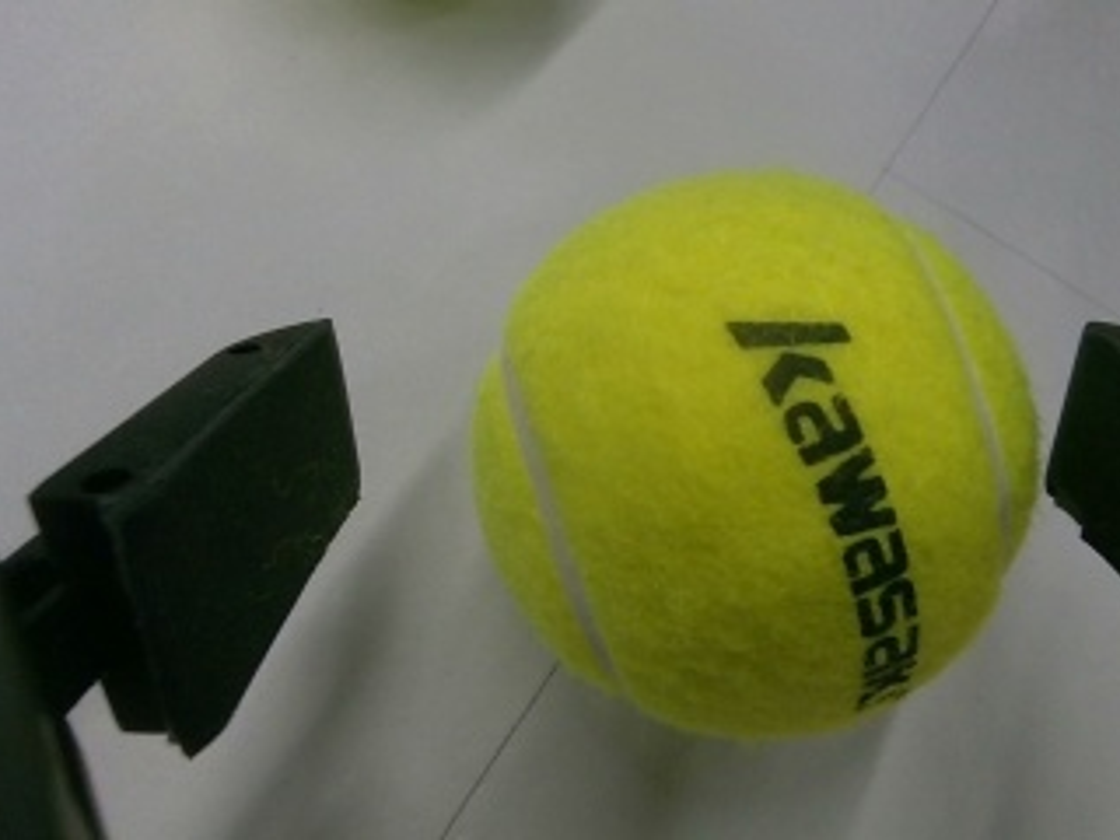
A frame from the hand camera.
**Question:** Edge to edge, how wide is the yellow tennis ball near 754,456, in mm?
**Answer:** About 54 mm, judging by the image.

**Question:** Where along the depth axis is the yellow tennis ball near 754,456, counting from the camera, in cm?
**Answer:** 6.3 cm, roughly.

